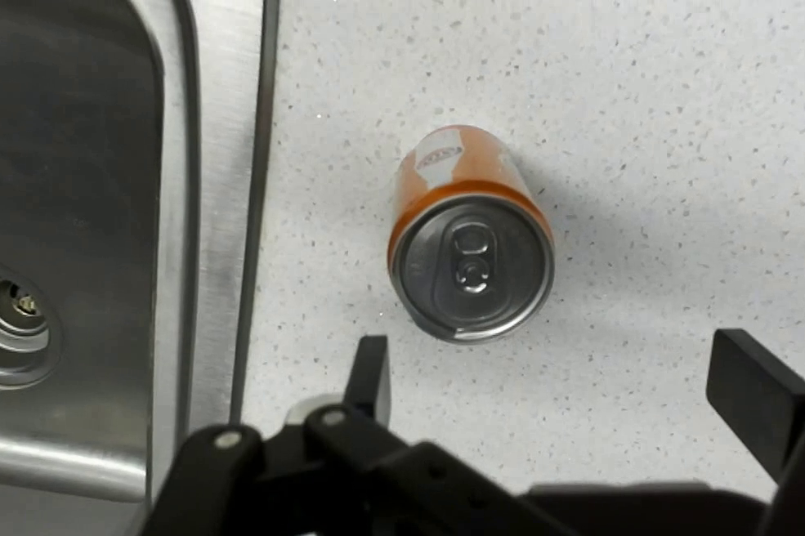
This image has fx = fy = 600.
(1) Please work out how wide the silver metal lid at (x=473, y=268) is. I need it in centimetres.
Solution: 5.0cm.
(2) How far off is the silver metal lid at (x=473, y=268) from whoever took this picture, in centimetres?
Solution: 19.5cm.
